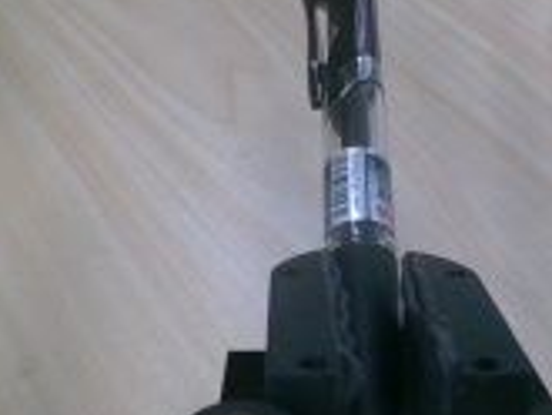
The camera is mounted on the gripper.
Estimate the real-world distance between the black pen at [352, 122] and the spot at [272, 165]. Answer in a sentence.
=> Measured in 3D, the distance from the black pen at [352, 122] to the spot at [272, 165] is 3.6 inches.
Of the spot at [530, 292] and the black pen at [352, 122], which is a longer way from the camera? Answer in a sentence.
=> Between the black pen at [352, 122] and the spot at [530, 292], the one that lies farther from the camera is the spot at [530, 292].
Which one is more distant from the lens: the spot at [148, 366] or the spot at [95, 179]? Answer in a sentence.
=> As for the spot at [148, 366] and the spot at [95, 179], the farther away is the spot at [95, 179].
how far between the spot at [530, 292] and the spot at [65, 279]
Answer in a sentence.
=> The direct distance between the spot at [530, 292] and the spot at [65, 279] works out to 4.9 inches.
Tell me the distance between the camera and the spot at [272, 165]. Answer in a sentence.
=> From the look of it, the spot at [272, 165] is 8.5 inches from the camera.
